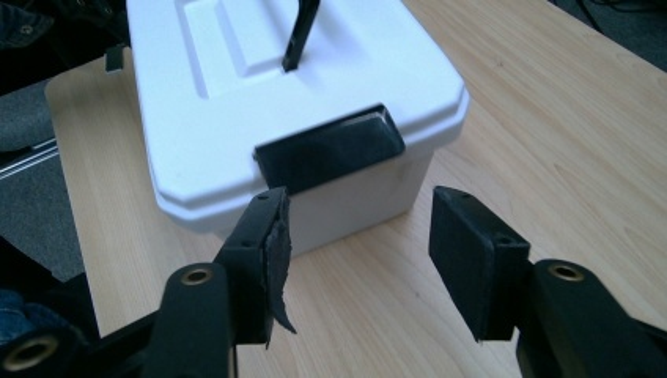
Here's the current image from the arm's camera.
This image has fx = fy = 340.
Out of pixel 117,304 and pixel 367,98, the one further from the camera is pixel 117,304.
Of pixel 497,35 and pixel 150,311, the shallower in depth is pixel 150,311.
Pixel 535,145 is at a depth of 33 cm.
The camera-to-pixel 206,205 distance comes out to 17 cm.
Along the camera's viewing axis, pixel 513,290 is 7 cm out.
